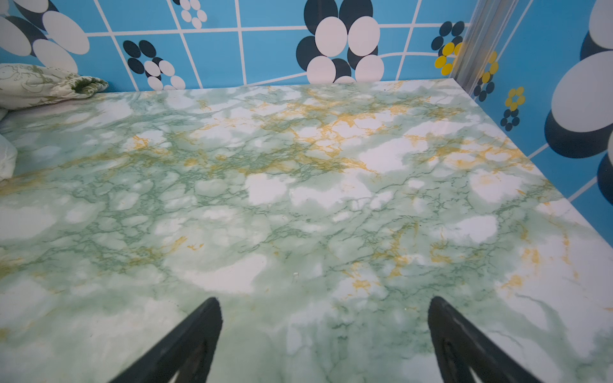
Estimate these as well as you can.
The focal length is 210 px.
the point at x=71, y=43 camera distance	14 in
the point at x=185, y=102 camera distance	13 in
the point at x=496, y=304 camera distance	6 in
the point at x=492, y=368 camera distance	2 in
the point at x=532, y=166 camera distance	10 in
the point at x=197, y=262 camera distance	7 in
